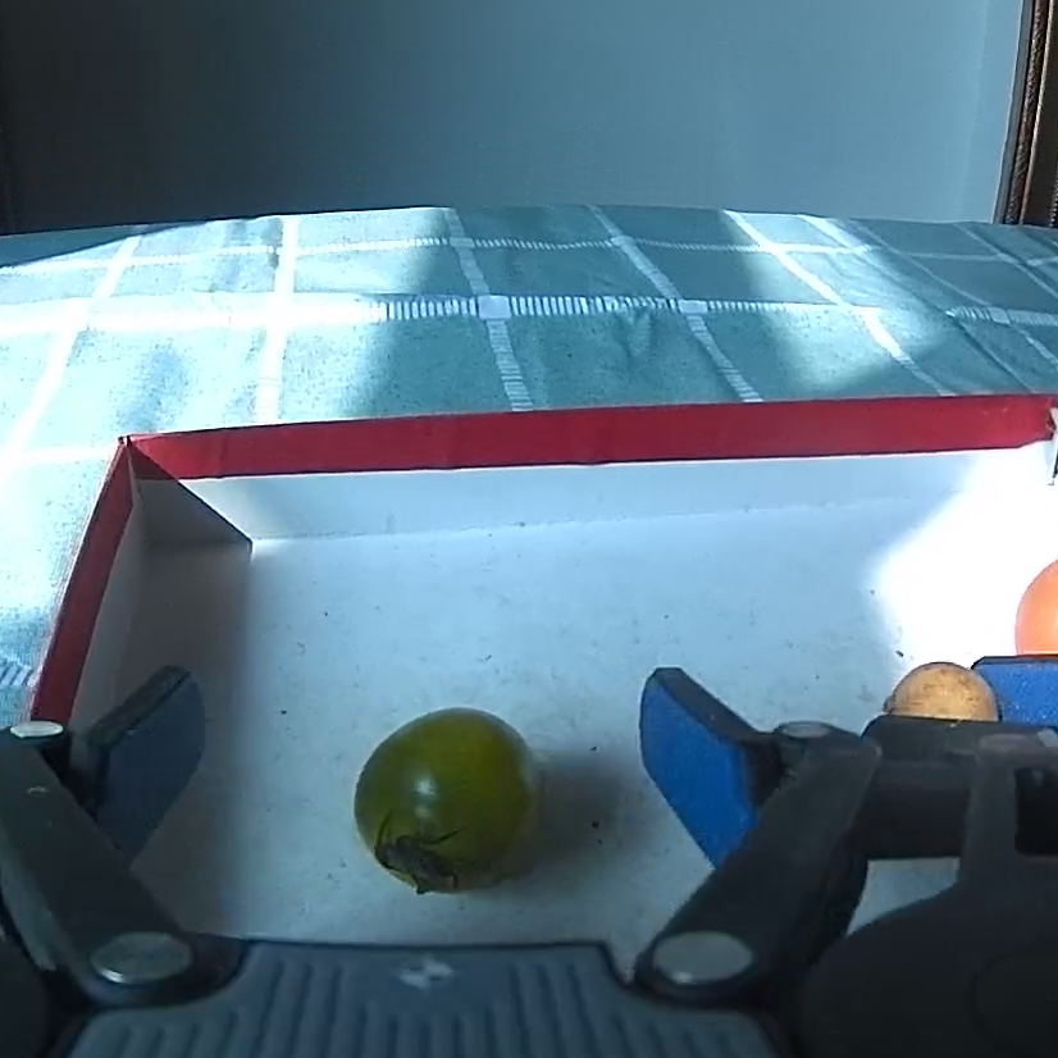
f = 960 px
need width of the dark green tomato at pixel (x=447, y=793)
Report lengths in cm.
Roughly 3.4 cm
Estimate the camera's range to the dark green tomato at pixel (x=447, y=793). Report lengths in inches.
Roughly 6.2 in
